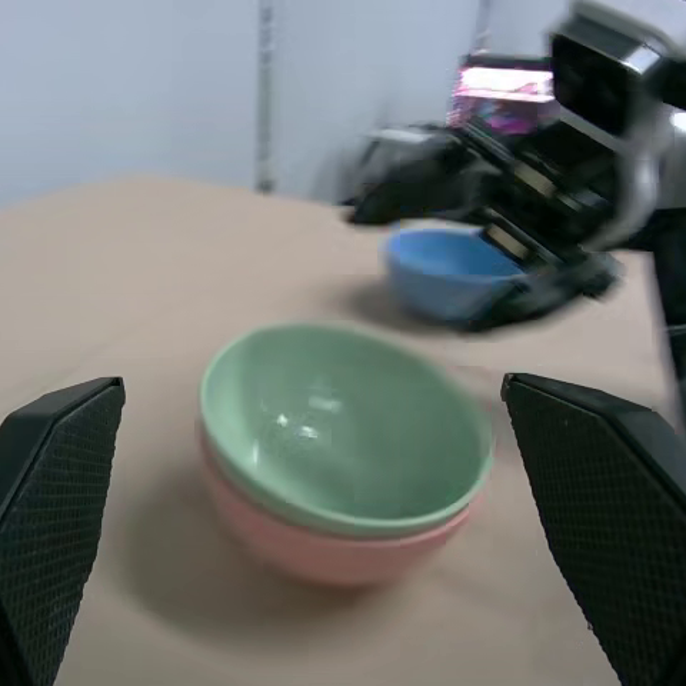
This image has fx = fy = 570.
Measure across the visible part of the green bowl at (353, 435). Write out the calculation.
Physical span ≈ 12.5 cm
Endpoints: (201, 391), (486, 475)
Span in the image = √((486 − 201)² + (475 − 391)²) = 297 px
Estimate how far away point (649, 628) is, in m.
0.06
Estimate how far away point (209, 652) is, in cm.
21.6
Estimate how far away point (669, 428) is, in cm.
7.0
